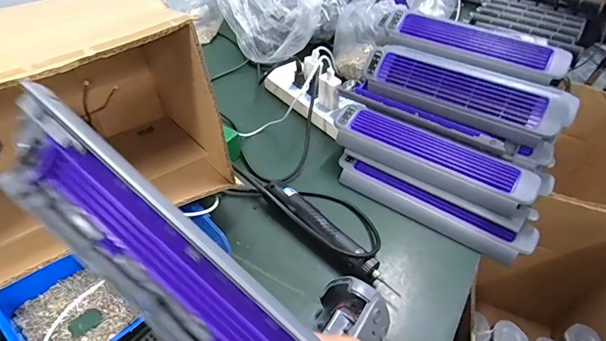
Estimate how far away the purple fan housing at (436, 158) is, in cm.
59.2
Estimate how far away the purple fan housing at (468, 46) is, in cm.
66.8
